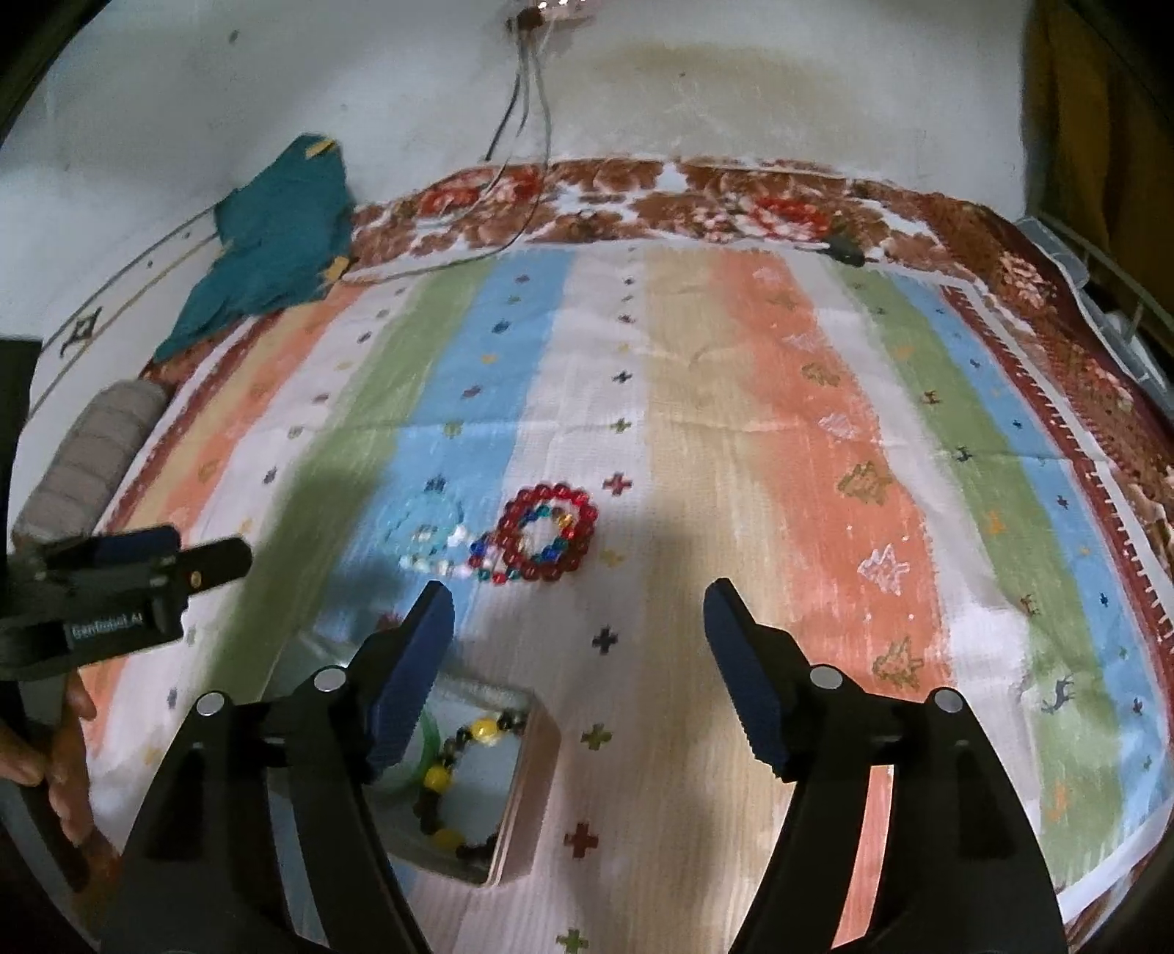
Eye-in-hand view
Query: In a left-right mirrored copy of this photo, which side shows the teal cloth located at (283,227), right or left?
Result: right
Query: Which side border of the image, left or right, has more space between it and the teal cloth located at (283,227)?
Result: right
